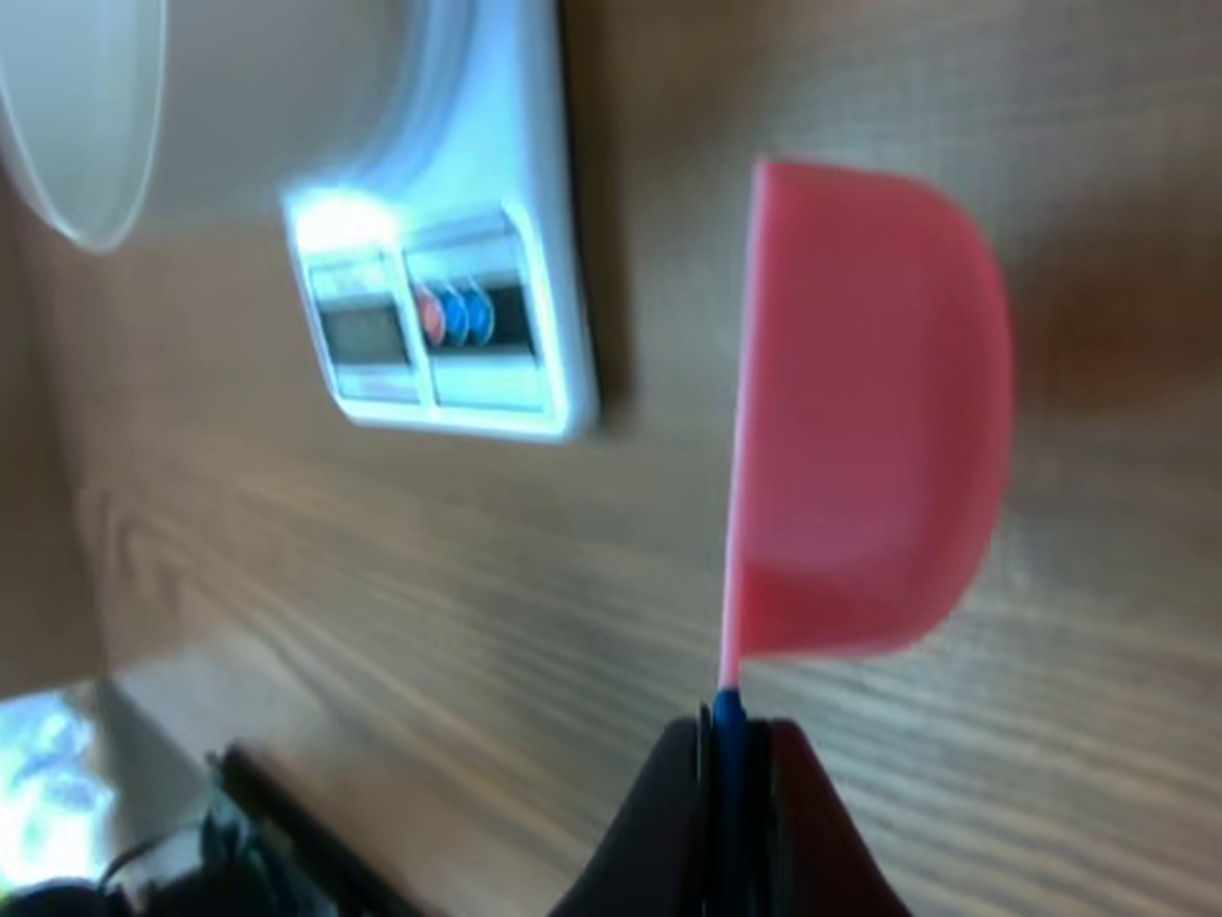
1. Given the pink scoop and the scale, return the one farther from the camera.
The scale
